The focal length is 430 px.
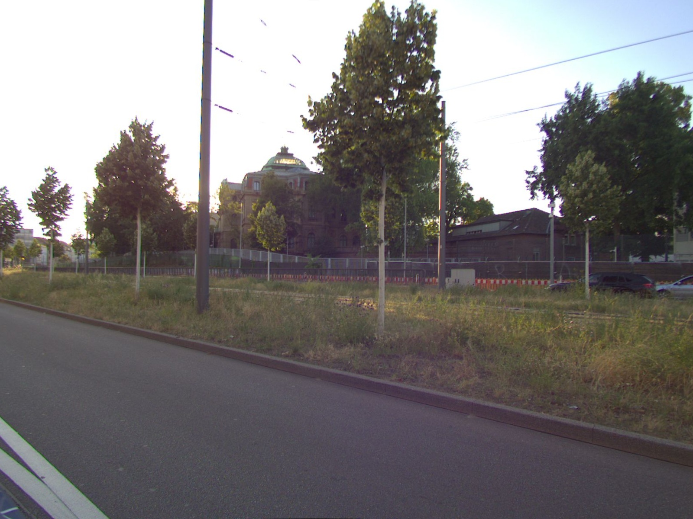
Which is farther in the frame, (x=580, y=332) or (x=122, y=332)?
(x=122, y=332)

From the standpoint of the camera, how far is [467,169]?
78502 mm

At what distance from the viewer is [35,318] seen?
11652 millimetres

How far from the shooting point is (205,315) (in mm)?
9850

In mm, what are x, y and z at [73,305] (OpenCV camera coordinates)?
(-9235, 1514, 14051)

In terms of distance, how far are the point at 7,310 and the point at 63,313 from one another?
3.72 metres

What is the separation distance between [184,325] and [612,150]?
35302mm

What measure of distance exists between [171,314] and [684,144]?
3402 centimetres

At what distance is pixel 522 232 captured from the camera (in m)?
58.9

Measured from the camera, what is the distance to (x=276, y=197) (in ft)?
222

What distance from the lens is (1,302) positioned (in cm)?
1607

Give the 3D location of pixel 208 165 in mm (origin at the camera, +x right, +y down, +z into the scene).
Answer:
(-3764, -2486, 11533)

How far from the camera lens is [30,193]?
64.7 feet

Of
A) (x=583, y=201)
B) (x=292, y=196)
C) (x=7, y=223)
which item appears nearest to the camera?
(x=583, y=201)

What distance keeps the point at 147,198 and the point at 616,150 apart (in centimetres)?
3196

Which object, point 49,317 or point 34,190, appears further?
point 34,190

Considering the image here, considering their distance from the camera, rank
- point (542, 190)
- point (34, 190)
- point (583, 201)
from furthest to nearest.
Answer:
point (542, 190), point (34, 190), point (583, 201)

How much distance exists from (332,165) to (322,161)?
0.20m

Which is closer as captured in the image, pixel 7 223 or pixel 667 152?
pixel 7 223

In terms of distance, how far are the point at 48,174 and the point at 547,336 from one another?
887 inches

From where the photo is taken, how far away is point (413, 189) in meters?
7.99

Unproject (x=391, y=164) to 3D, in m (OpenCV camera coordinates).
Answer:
(0.82, -1.67, 7.94)

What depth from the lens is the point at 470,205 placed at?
255 ft
